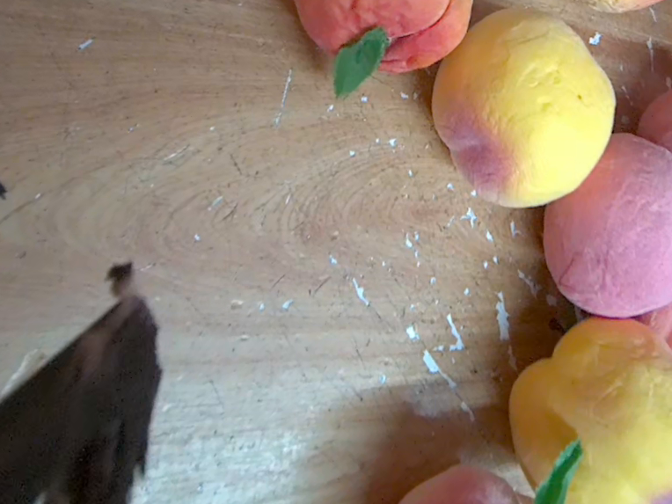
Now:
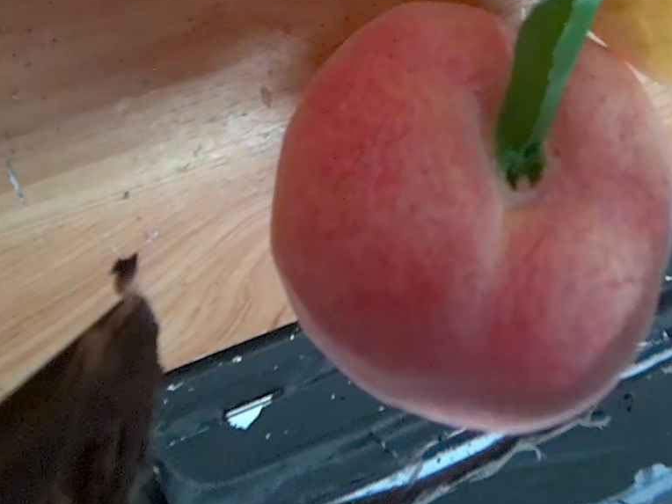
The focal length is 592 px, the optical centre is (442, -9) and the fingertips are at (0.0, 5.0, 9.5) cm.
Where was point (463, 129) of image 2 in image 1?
out of view
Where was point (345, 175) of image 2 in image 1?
out of view
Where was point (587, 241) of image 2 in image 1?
out of view
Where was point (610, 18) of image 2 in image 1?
[570, 494]
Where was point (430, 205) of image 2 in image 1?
out of view
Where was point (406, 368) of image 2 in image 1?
out of view
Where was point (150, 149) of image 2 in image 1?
out of view
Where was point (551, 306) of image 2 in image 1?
out of view
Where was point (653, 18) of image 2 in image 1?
[590, 497]
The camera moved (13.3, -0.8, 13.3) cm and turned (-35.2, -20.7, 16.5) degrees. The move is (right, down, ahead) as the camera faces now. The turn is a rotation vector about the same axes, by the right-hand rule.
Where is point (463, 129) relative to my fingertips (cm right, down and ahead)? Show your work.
In image 1: out of view, so can't triangulate
Depth by eye ≈ 10.5 cm
Right of the camera ≈ 0.4 cm
Down from the camera ≈ 2.3 cm
From the fingertips = (right, down, depth) - fingertips = (0.4, 2.3, 10.5) - (0.0, 5.0, 9.5) = (0.4, -2.7, 1.0) cm
If I closed now, would that point be between the fingertips? no
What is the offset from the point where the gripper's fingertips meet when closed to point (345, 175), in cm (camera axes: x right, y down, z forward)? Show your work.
In image 1: out of view, so can't triangulate
Depth by eye ≈ 10.2 cm
Right of the camera ≈ -1.7 cm
Down from the camera ≈ 3.0 cm
From the fingertips = (right, down, depth) - fingertips = (-1.7, 3.0, 10.2) - (0.0, 5.0, 9.5) = (-1.7, -2.0, 0.7) cm
If I closed now, would that point be between the fingertips? no
